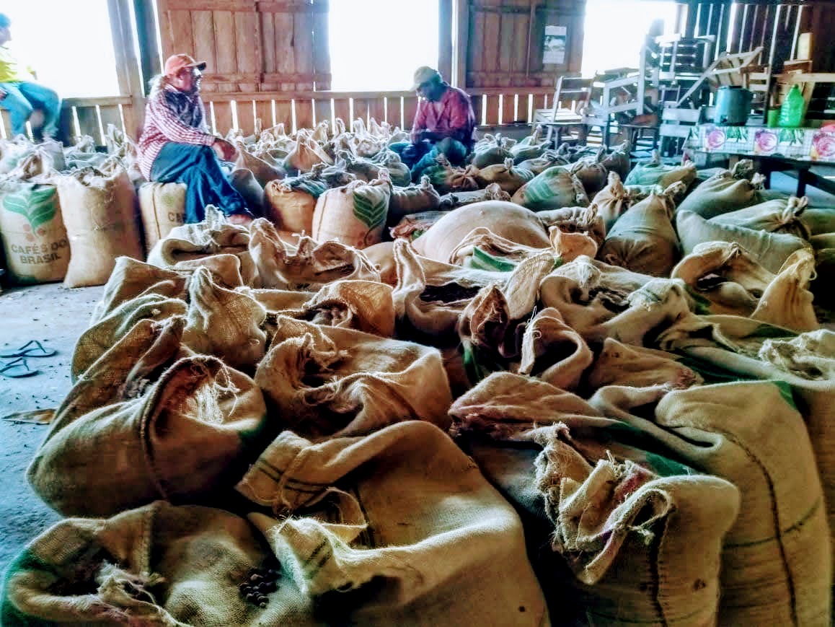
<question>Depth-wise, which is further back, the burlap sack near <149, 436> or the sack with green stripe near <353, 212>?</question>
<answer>The sack with green stripe</answer>
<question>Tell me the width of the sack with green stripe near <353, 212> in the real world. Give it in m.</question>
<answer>0.47 metres</answer>
